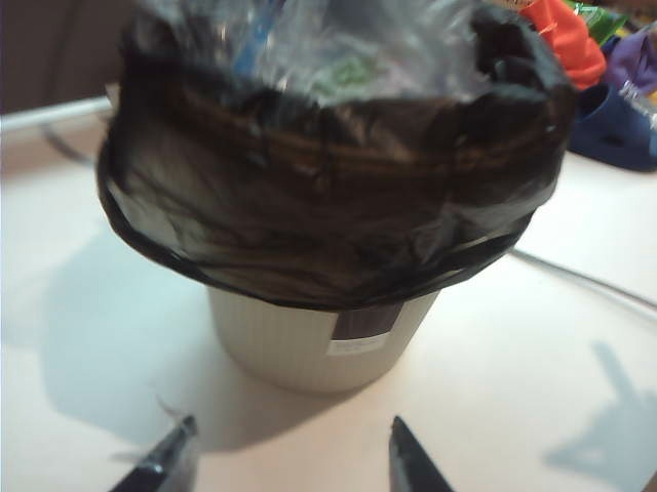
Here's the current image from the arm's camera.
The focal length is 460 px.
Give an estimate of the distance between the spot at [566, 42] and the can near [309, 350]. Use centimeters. approx. 74.3 centimeters
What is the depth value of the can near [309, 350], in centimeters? approx. 31.9 centimeters
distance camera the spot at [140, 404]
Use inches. approx. 14.2 inches
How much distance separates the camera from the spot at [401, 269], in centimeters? approx. 23.9 centimeters
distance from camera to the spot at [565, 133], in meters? approx. 0.223 meters
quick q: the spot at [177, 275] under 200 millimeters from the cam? nope
